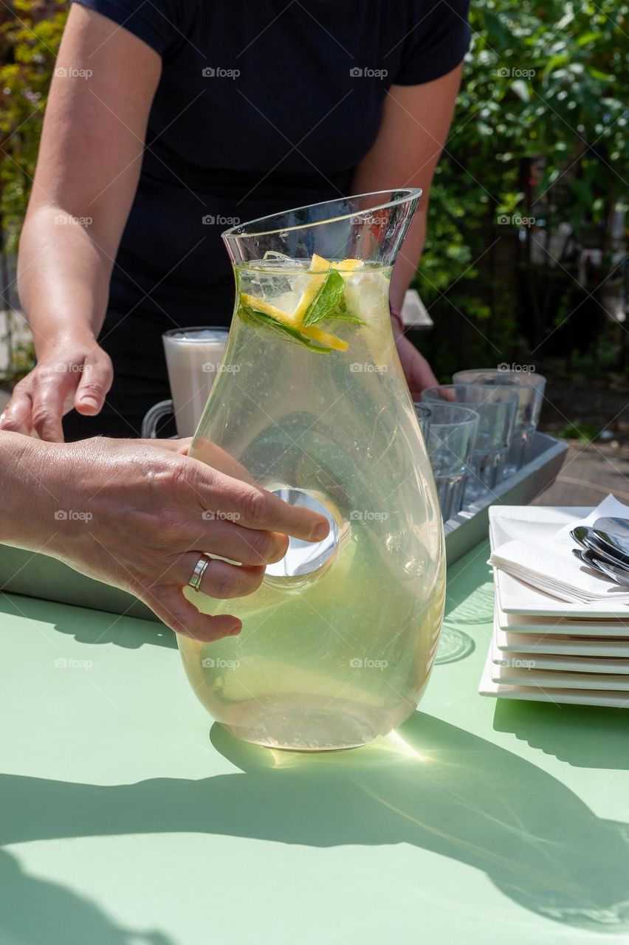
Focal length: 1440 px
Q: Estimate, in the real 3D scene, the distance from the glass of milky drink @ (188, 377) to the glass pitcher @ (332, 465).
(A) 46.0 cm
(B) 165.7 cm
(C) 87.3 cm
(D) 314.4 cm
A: A
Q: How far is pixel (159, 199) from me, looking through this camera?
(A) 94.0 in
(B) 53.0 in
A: B
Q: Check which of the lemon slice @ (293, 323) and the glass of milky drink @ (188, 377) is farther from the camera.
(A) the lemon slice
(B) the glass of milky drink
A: B
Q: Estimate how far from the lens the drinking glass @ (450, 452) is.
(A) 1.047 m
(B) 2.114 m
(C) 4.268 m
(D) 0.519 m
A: A
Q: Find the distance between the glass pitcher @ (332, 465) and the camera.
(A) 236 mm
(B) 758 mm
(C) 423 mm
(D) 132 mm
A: B
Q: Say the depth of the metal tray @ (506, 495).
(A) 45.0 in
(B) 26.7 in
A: A
